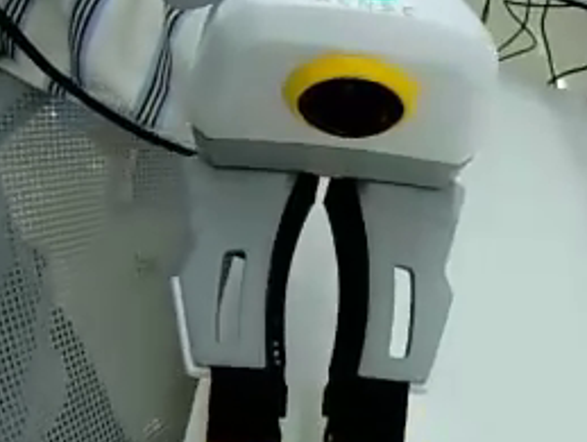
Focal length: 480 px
From the camera's point of view, which is nearer: the spot at pixel (449, 85) or the spot at pixel (98, 338)? Use a full sentence.
Answer:
From the camera's viewpoint, the closer of the spot at pixel (449, 85) and the spot at pixel (98, 338) is the spot at pixel (449, 85).
What's the depth to the spot at pixel (162, 234), in metres? Use a full sentence.
Answer:
The camera is separated from the spot at pixel (162, 234) by 0.300 metres.
What's the as-the-crow-flies distance from the spot at pixel (449, 85) to the spot at pixel (370, 386), in metres? Use a full sentence.
Answer:
The segment joining the spot at pixel (449, 85) and the spot at pixel (370, 386) has a length of 0.083 metres.
